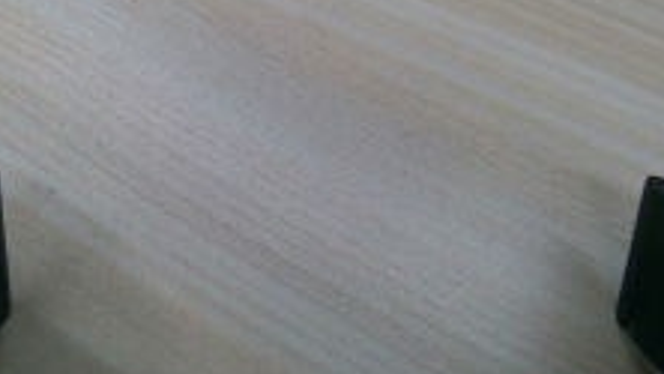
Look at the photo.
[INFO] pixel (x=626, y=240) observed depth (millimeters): 113
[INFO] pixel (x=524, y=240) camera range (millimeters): 110
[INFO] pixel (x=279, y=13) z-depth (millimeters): 122
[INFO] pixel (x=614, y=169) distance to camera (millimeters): 117
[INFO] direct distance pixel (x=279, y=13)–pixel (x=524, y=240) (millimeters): 59
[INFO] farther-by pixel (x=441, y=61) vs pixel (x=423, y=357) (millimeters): 22
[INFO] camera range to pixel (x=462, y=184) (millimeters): 113
